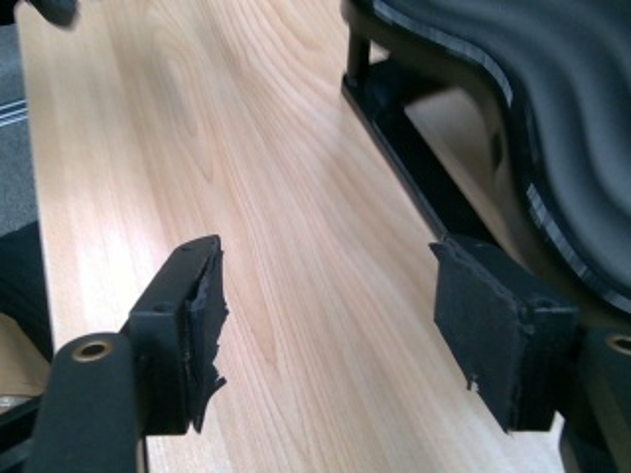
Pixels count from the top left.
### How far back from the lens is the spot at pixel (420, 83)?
About 13.5 inches

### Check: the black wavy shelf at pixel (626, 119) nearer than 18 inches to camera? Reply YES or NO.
YES

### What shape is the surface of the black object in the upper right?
Wavy, with rounded ridges

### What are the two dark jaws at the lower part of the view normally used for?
Gripping and holding objects

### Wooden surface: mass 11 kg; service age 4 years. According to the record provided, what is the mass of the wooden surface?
11 kg

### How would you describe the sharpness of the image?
The image is somewhat soft and grainy, with blur in places.

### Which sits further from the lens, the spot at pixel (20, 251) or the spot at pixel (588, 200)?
The spot at pixel (20, 251)

